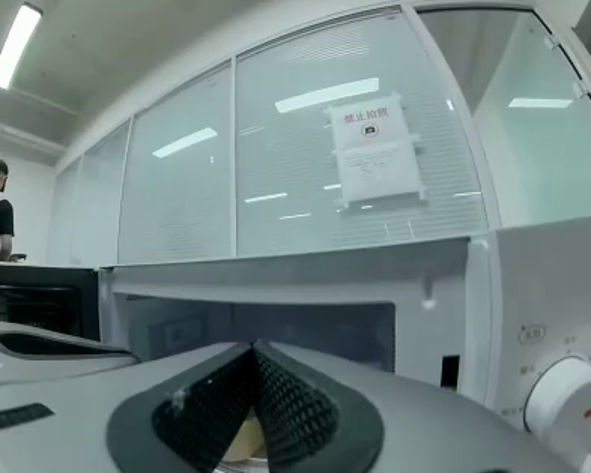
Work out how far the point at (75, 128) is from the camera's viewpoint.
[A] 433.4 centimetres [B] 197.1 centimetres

B

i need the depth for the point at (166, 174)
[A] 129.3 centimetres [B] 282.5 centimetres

A

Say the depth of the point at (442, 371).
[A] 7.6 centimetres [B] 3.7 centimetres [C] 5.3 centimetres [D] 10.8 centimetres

D

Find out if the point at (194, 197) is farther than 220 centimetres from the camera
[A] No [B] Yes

A

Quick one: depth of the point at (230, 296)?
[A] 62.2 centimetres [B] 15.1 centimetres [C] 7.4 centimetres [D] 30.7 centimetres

B

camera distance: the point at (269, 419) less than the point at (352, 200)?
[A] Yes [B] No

A

